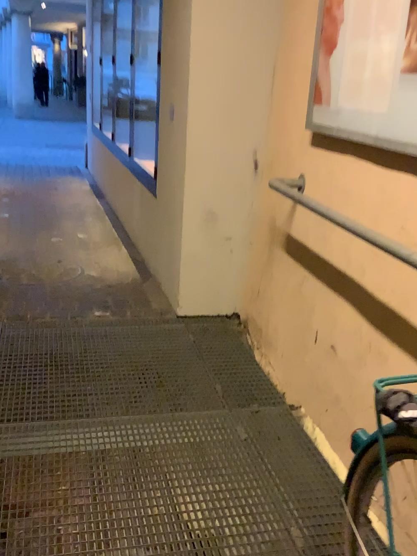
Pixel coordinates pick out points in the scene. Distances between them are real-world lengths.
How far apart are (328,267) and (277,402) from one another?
0.63 m

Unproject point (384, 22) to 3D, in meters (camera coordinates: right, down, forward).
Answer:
(0.59, -0.85, 2.22)

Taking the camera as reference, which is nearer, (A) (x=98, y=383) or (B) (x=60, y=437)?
(B) (x=60, y=437)

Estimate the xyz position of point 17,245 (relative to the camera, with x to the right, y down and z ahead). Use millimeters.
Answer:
(-1344, -226, 4752)

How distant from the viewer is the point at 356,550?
1.47 metres

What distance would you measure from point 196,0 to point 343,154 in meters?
1.27

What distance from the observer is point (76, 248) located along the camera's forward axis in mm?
4803

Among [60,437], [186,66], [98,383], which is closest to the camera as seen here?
[60,437]

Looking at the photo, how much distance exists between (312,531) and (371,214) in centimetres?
109

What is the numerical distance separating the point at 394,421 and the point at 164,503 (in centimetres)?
109

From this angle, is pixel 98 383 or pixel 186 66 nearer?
pixel 98 383

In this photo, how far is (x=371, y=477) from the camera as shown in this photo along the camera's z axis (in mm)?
1369

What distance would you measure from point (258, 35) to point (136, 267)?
1.75 metres

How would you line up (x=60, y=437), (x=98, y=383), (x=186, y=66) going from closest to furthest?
(x=60, y=437)
(x=98, y=383)
(x=186, y=66)

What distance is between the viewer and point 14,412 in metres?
2.60

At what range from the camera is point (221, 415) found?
8.78ft

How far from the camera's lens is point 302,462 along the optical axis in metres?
2.36

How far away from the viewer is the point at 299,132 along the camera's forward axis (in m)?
3.06

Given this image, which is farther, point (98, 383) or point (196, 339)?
point (196, 339)

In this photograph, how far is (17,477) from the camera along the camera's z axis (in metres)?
2.18

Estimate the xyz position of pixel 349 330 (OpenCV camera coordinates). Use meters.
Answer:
(0.53, 0.19, 2.45)

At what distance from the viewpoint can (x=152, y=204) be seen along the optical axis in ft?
14.0

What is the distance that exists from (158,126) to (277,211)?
1243mm
